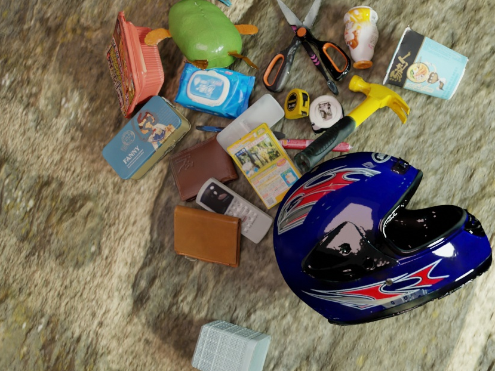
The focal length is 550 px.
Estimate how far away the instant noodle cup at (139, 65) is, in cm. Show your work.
Edges: (120, 12), (144, 102)
True span parallel to the image plane ≈ 18.5 cm
Span in pixels = √((144 - 120)² + (102 - 12)²) = 93 px
Depth = focal length · true span / span in pixels = 550 · 18.5 / 93 = 109.4 cm
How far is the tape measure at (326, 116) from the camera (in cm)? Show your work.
Edges: (310, 121), (339, 102)
True span parallel to the image plane ≈ 6.5 cm
Span in pixels = √((339 - 310)² + (121 - 102)²) = 35 px
Depth = focal length · true span / span in pixels = 550 · 6.5 / 35 = 102.1 cm
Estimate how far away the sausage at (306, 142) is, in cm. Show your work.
Edges: (279, 143), (351, 147)
True span parallel to the image plane ≈ 13.4 cm
Span in pixels = √((351 - 279)² + (147 - 143)²) = 72 px
Depth = focal length · true span / span in pixels = 550 · 13.4 / 72 = 102.4 cm
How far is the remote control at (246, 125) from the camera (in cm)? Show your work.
Edges: (222, 148), (278, 102)
True span parallel to the image plane ≈ 13.7 cm
Span in pixels = √((278 - 222)² + (148 - 102)²) = 72 px
Depth = focal length · true span / span in pixels = 550 · 13.7 / 72 = 104.7 cm
